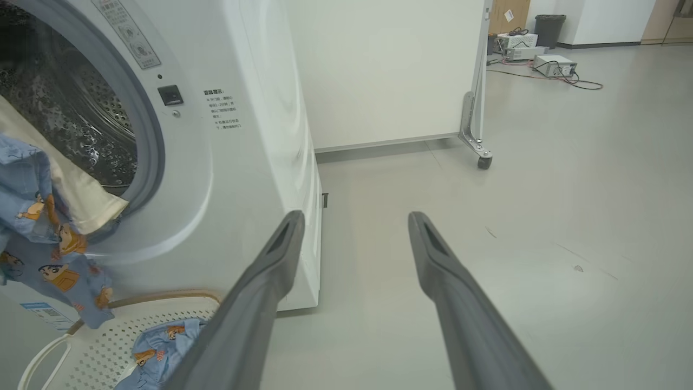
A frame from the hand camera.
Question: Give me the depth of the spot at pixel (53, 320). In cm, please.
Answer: Roughly 50.0 centimetres from the viewpoint.

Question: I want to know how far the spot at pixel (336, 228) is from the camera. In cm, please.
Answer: Close to 75.1 centimetres.

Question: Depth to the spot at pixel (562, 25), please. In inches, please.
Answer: Its depth is about 90.1 inches.

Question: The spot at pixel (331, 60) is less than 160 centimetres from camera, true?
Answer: yes

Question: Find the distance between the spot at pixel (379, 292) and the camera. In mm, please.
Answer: I'd say 573 millimetres.

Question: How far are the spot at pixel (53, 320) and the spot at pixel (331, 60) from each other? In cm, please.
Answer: Approximately 92.2 centimetres.

